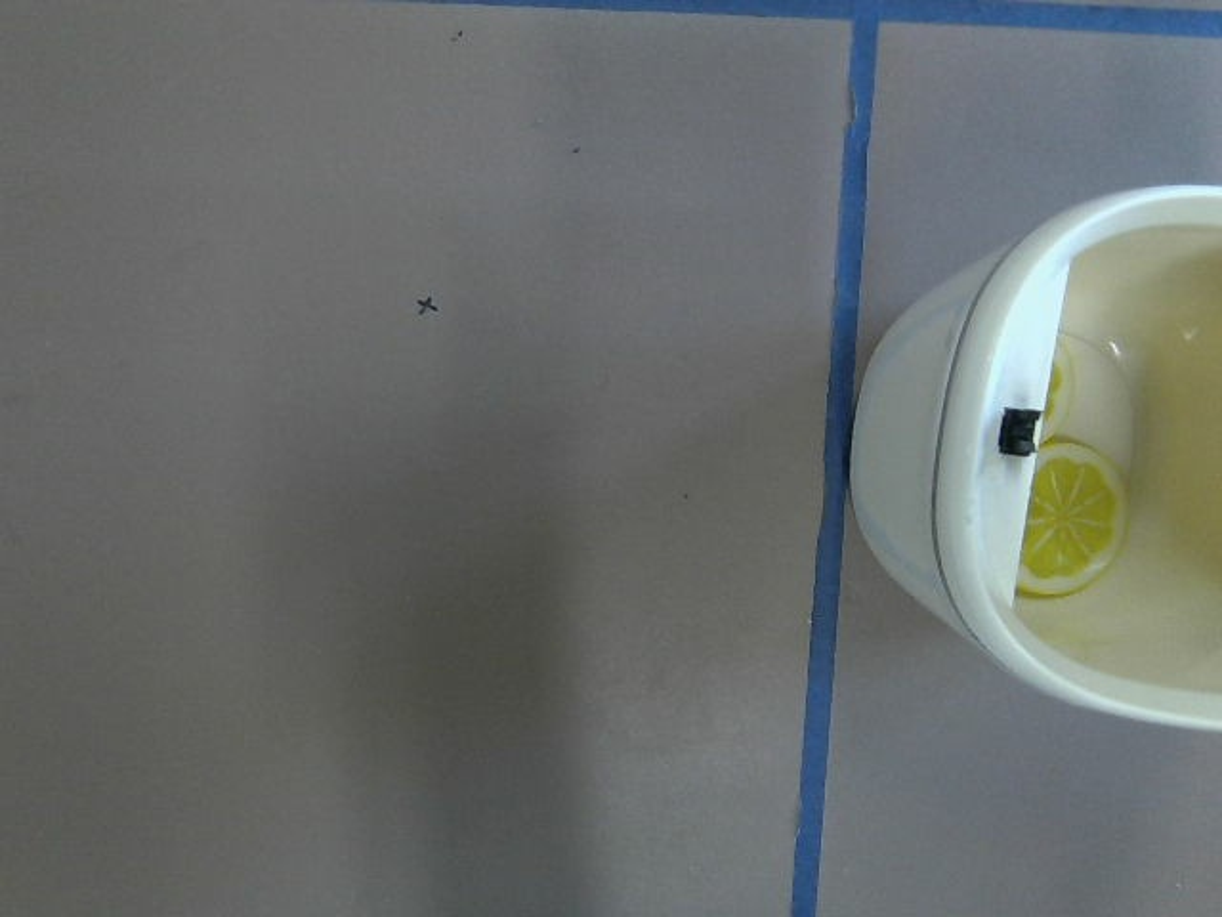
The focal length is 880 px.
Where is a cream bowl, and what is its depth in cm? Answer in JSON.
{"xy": [1070, 499], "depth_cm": 34.6}
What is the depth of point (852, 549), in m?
0.356
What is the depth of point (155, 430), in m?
0.358
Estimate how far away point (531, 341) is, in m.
0.354
